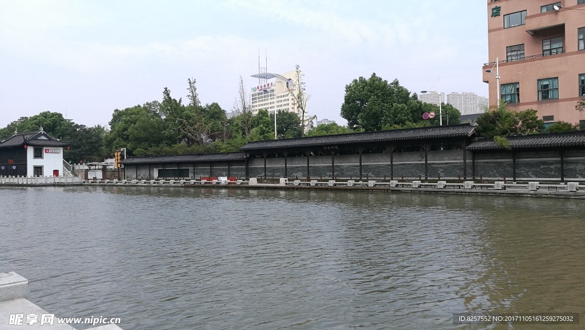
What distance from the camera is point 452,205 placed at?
24.8m

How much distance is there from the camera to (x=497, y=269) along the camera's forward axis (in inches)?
423

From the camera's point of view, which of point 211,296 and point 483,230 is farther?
point 483,230

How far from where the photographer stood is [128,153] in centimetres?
7812

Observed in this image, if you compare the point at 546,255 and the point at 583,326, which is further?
the point at 546,255

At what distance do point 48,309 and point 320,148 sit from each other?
37824 mm

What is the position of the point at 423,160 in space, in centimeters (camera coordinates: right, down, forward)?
(1114, -37, 3853)

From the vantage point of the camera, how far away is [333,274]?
10.6m

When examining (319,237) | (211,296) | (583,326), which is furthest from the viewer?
(319,237)

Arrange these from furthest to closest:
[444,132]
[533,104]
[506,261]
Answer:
[533,104] → [444,132] → [506,261]

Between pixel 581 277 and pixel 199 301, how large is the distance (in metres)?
8.25

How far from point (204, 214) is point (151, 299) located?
14.4 metres

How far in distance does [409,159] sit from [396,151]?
1.53 metres

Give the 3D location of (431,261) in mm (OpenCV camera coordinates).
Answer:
(3603, 2504, 11742)

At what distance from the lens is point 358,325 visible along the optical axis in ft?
24.8

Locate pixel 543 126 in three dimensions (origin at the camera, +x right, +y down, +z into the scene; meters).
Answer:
(20.51, -3.16, 36.97)

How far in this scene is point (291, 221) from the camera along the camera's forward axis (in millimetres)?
19547

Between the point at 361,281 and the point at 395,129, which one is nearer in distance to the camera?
the point at 361,281

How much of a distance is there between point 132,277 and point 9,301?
154 inches

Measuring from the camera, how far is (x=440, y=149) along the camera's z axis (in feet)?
124

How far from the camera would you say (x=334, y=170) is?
44.5 m

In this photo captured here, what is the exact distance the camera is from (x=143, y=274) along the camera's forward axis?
11055mm

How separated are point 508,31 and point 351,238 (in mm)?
40698
